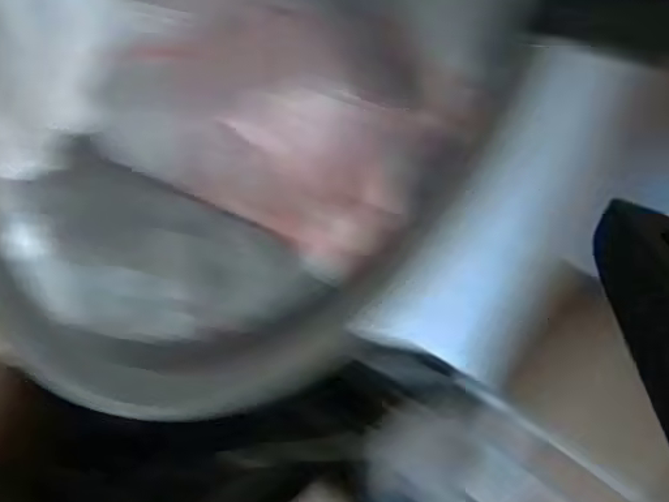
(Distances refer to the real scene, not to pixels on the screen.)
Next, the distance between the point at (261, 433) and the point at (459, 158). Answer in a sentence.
The straight-line distance between the point at (261, 433) and the point at (459, 158) is 22.5 centimeters.
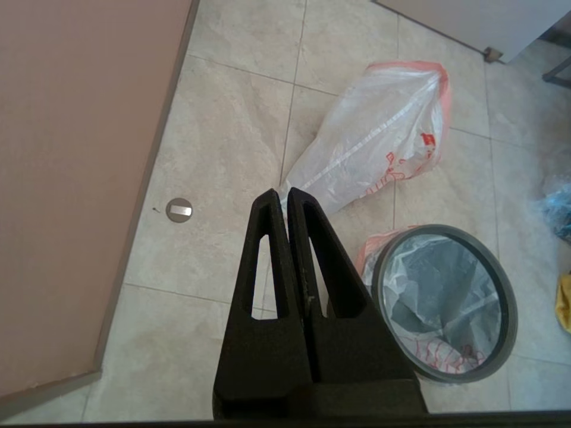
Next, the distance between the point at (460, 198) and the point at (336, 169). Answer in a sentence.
The straight-line distance between the point at (460, 198) and the point at (336, 169) is 43.5 centimeters.
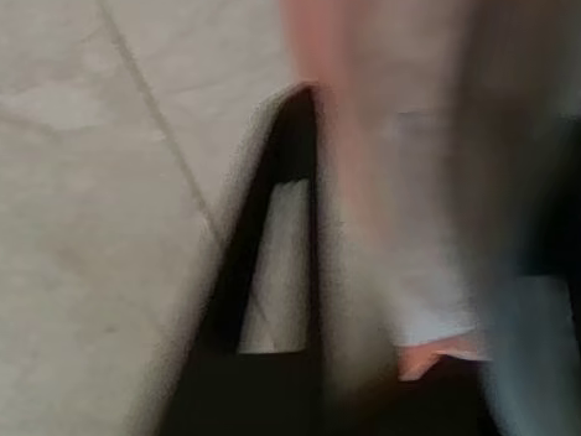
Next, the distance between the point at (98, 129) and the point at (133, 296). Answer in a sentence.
The straight-line distance between the point at (98, 129) and the point at (133, 296) is 13.6 centimeters.
